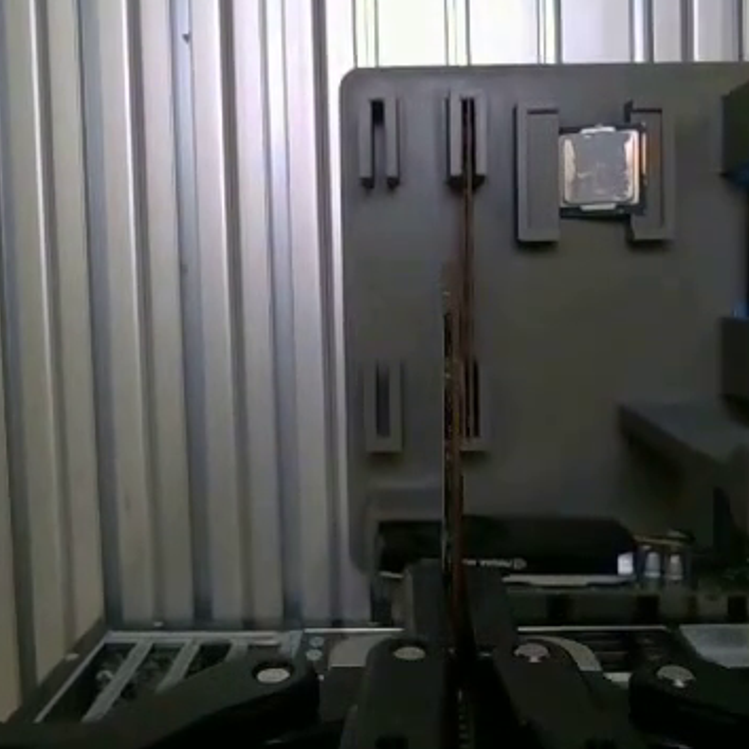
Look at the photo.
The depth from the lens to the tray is 0.353 meters.
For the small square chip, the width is 0.034 meters.
